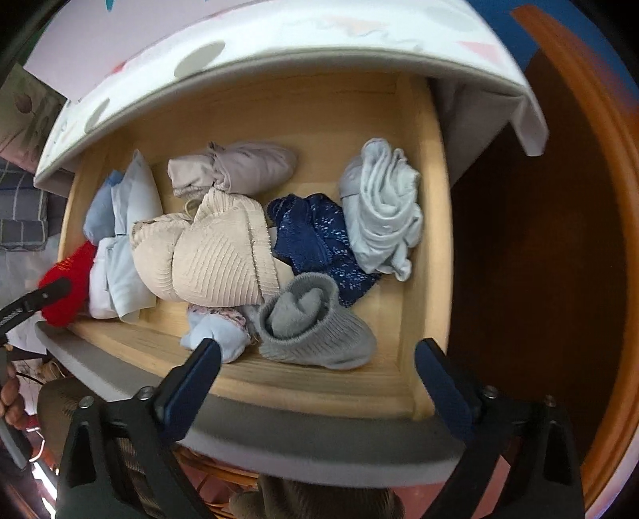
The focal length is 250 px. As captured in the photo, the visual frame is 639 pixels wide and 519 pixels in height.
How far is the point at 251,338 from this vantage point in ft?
0.63

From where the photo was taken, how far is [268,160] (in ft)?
0.61

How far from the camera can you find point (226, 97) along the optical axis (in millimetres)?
227

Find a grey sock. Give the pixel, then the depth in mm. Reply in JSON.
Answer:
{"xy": [320, 330], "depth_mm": 130}

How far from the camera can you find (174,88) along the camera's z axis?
86 millimetres

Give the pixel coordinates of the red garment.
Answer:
[68, 275]

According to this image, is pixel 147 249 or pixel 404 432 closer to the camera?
pixel 404 432

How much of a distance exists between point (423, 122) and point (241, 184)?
139 mm

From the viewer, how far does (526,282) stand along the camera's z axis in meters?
0.19

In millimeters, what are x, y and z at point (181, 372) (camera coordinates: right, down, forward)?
(-50, 37, 76)

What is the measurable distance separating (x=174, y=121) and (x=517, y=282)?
466mm

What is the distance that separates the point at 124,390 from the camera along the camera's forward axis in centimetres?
11.6

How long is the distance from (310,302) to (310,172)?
13.6 centimetres

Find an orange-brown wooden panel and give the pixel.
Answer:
(560, 240)

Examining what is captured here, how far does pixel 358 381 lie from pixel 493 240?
24.4cm

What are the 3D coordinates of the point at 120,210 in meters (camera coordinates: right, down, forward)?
(-0.208, -0.064, 0.192)

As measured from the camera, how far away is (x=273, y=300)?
5.65 inches

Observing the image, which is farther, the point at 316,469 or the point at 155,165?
the point at 155,165

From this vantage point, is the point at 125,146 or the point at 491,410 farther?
the point at 125,146

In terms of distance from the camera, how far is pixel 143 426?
4.7cm
